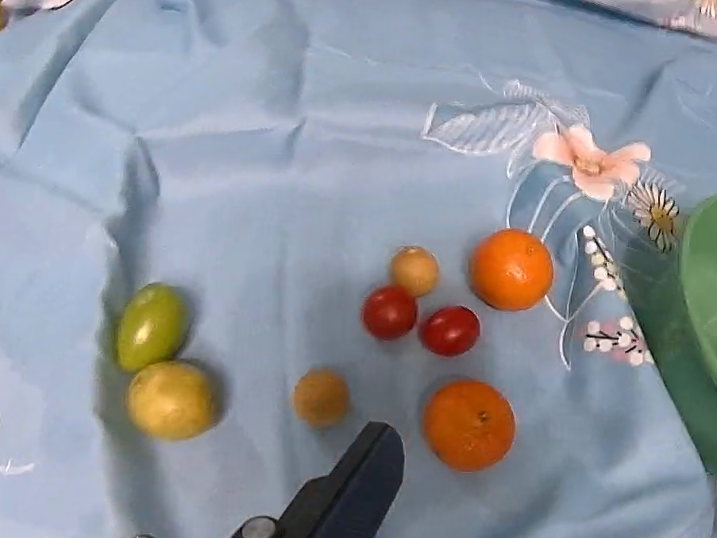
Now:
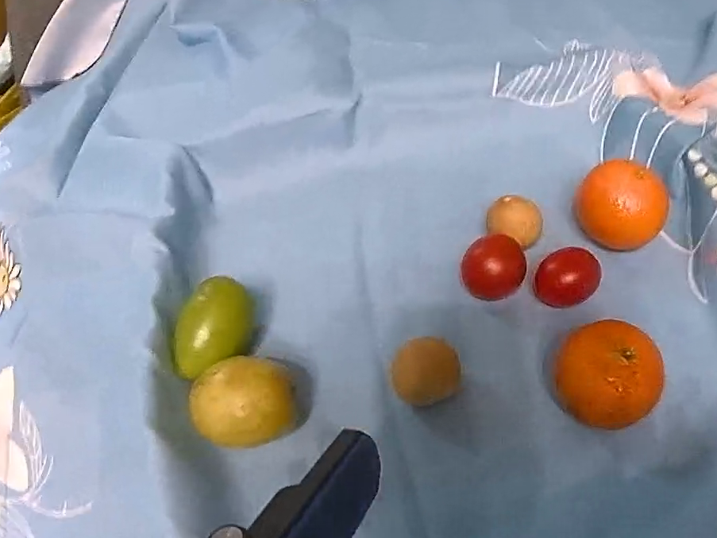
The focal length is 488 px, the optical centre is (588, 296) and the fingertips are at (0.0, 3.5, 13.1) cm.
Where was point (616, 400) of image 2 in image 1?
[468, 453]
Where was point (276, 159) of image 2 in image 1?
[220, 165]
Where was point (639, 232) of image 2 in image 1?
[522, 299]
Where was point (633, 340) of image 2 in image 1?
[491, 404]
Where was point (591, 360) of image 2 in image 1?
[453, 416]
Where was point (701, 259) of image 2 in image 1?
[572, 331]
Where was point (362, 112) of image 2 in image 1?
[303, 135]
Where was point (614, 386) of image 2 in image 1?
[467, 441]
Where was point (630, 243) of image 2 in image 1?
[513, 306]
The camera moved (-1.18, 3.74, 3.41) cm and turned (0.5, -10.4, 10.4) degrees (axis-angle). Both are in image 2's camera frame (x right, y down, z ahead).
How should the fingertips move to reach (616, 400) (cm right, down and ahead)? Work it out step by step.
In image 1: (468, 453)
Lens distortion: too large to triangulate
Estimated depth ≈ 16.8 cm
Right of the camera = (x − centre x) × depth / focal length = (616 − 588) × 16.8 / 488 = 1.0 cm
Down from the camera = (y − centre y) × depth / focal length = (400 − 296) × 16.8 / 488 = 3.6 cm
From the fingertips = (right, down, depth) − fingertips = (1.0, 3.6, 16.8) − (0.0, 3.5, 13.1) = (1.0, 0.1, 3.7) cm
Would the fingertips close on that exact spot? no
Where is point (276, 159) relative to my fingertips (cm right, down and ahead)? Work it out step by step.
In image 1: (220, 165)
Lens distortion: too large to triangulate
Estimated depth ≈ 21.9 cm
Right of the camera ≈ -17.0 cm
Down from the camera ≈ -7.5 cm
From the fingertips = (right, down, depth) − fingertips = (-17.0, -7.5, 21.9) − (0.0, 3.5, 13.1) = (-17.0, -11.0, 8.8) cm
Would the fingertips close on that exact spot? no
